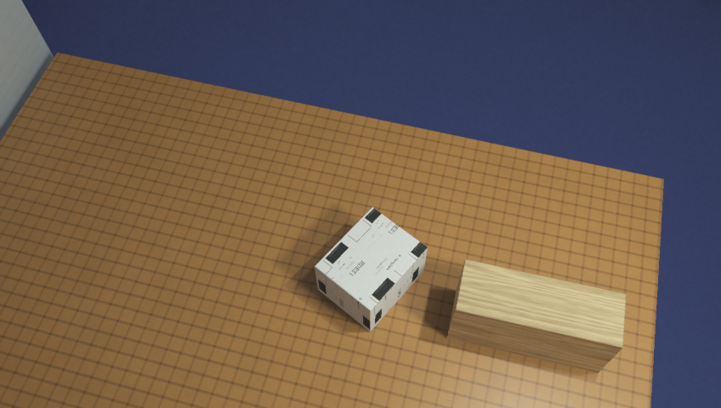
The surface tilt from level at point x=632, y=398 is 0 deg.
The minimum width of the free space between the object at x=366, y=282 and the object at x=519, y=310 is 4 cm.
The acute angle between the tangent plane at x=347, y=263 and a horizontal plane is 0 deg.
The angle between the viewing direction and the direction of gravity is 30 deg.
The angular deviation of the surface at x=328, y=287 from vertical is 0 deg.
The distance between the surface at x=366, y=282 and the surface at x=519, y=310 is 15 cm.
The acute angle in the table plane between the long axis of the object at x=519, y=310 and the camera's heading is 75 deg.
